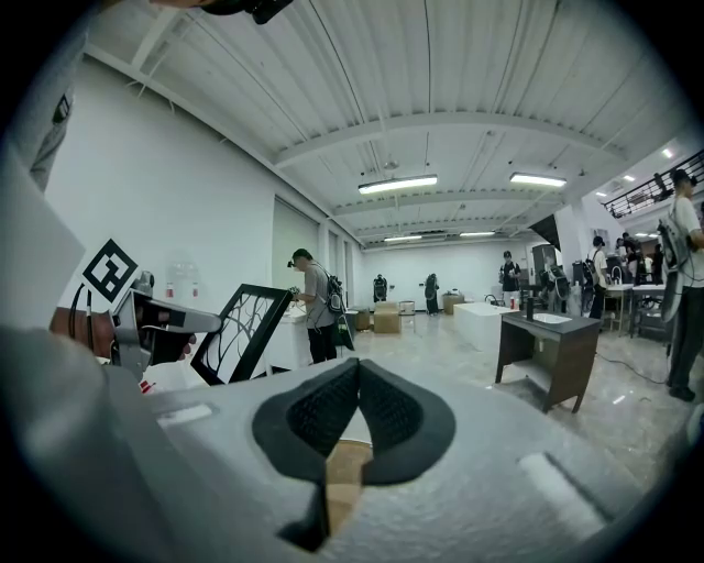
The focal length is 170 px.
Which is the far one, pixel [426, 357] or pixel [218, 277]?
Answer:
pixel [426, 357]
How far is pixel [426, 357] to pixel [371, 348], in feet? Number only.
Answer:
3.3
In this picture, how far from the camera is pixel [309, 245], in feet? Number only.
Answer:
11.1
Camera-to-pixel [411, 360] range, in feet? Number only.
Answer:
7.4
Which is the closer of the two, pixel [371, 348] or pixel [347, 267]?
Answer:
pixel [371, 348]
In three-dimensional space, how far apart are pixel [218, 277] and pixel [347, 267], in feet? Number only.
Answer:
12.5
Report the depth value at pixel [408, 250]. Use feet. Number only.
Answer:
16.9
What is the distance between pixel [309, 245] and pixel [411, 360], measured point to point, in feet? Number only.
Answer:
9.3
